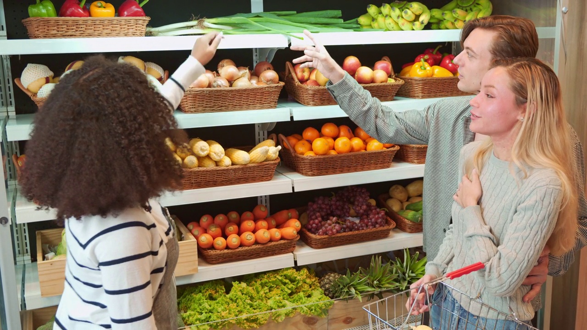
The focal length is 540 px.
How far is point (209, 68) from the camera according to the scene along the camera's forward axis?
308 centimetres

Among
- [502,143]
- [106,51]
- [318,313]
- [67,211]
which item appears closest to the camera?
[67,211]

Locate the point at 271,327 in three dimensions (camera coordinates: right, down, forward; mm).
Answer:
(-109, 810, 2717)

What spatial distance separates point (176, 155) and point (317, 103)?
2.72ft

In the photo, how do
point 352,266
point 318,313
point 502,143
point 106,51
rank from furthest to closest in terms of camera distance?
point 352,266 → point 318,313 → point 106,51 → point 502,143

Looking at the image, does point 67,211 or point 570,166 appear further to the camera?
point 570,166

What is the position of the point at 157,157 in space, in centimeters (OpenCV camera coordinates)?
(-31, -2, 125)

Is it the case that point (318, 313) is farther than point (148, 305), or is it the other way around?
point (318, 313)

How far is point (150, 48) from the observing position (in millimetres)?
2418

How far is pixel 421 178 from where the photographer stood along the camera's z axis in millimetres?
3600

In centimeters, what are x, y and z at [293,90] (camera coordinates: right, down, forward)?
(0, -40, 292)

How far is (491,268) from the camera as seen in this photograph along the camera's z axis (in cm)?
149

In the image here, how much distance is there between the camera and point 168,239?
1.41 m

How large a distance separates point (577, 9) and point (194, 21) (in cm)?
185

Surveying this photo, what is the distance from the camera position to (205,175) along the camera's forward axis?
2.65 m

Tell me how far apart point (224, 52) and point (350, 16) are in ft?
2.66

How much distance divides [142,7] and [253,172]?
1.05 metres

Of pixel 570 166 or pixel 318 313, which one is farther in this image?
pixel 318 313

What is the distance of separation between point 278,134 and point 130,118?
198cm

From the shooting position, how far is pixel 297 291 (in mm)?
2875

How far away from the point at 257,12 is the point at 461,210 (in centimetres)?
173

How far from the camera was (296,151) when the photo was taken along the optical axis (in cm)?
291

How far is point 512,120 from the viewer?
1.62 metres
